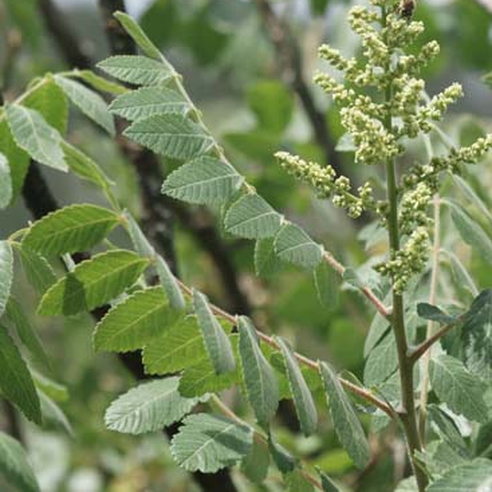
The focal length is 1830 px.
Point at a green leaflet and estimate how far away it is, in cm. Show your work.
Position in the image: (258, 374)
Opposite edges: (241, 315), (268, 424)
Apparent size = √((268 − 241)² + (424 − 315)²) = 112 px
True size ≈ 3.7 cm
Depth = focal length × true size / apparent size = 1830 × 3.7 / 112 = 60.5 cm
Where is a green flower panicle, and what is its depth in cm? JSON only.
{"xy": [386, 115], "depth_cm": 61.3}
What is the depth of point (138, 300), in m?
0.626
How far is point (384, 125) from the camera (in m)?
0.617
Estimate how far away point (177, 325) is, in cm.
63.5
